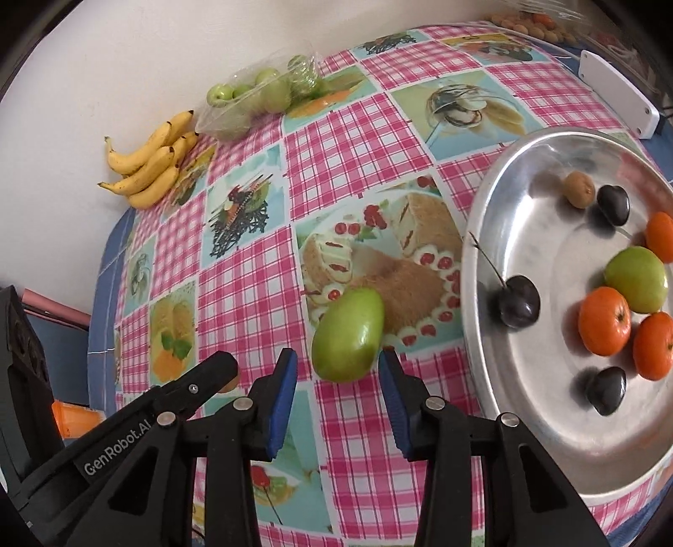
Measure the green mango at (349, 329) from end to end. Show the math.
Actual size ≈ 5.3 cm
Endpoints: (337, 383), (359, 287)
Size in the image = √((359 − 337)² + (383 − 287)²) = 98 px
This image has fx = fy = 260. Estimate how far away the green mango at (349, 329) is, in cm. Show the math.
Depth = focal length × actual size / size in the image = 260 × 5.3 / 98 = 14.1 cm
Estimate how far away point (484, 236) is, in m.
0.11
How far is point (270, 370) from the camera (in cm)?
18.0
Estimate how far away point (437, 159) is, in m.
0.17
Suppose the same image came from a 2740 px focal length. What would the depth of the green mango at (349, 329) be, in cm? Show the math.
Depth = focal length × actual size / size in the image = 2740 × 5.3 / 98 = 148.2 cm
